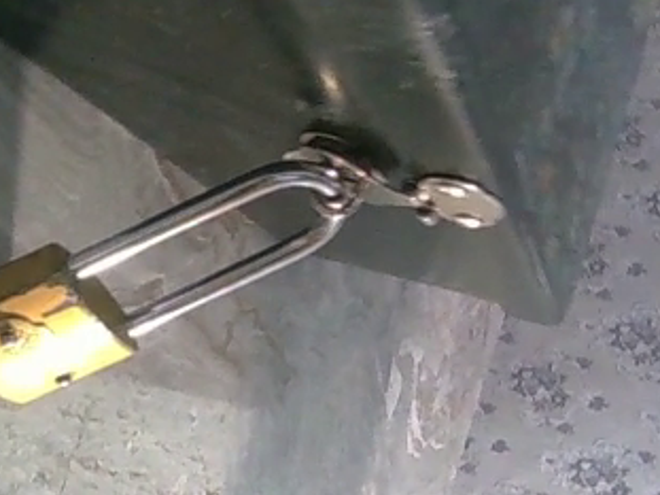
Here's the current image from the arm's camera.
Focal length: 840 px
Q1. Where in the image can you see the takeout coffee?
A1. not in the image

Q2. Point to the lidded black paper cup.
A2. lidded black paper cup not found

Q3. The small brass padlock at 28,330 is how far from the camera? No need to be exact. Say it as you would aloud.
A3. fourteen centimetres

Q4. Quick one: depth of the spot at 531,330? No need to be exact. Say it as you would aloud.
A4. seventy-one centimetres

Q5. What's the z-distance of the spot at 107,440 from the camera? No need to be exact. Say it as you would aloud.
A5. twenty centimetres

